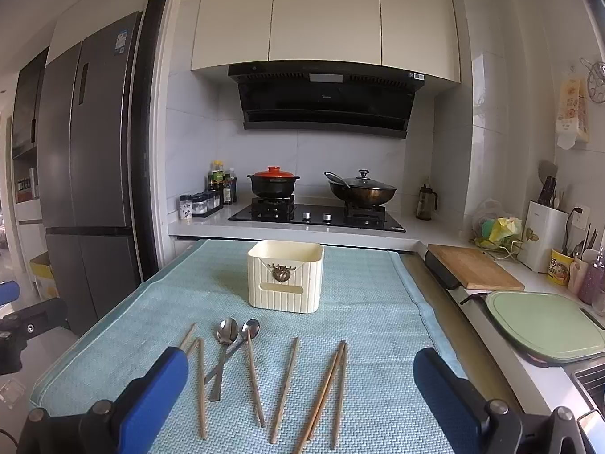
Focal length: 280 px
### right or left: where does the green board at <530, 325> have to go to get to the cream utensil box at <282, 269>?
left

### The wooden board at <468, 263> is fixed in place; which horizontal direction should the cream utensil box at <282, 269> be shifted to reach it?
right

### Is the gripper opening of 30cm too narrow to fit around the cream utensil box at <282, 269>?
nope

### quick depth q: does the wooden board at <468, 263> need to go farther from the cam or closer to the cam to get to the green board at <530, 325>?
closer

